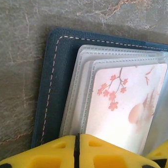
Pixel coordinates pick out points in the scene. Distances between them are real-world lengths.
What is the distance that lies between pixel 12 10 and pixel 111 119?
0.071 m

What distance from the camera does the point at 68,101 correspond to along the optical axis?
8.6cm

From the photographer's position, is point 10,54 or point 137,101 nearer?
point 10,54

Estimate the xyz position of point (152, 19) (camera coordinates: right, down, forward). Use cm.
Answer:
(4.3, -4.0, 12.0)

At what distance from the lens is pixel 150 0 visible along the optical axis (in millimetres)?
113

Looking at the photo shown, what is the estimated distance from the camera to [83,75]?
0.272ft

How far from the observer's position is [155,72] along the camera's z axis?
11.3cm

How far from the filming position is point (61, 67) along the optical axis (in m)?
0.080

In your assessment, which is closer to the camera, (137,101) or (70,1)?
(70,1)

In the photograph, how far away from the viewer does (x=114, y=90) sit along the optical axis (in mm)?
97

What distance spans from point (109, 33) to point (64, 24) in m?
0.029

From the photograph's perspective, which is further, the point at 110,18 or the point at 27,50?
the point at 110,18

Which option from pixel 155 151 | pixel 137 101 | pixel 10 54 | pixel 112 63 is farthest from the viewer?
pixel 155 151

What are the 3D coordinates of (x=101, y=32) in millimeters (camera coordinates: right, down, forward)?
(9, -26, 95)

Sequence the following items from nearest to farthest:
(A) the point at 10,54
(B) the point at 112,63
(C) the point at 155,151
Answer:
1. (A) the point at 10,54
2. (B) the point at 112,63
3. (C) the point at 155,151

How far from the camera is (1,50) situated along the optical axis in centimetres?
6.6

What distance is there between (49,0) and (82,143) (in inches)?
2.30

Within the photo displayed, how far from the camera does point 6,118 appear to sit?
7.6cm

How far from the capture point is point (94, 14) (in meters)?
0.088

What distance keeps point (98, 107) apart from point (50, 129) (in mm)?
25

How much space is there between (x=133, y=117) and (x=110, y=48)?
46 mm

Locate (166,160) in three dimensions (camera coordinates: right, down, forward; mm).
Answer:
(57, 53, 138)
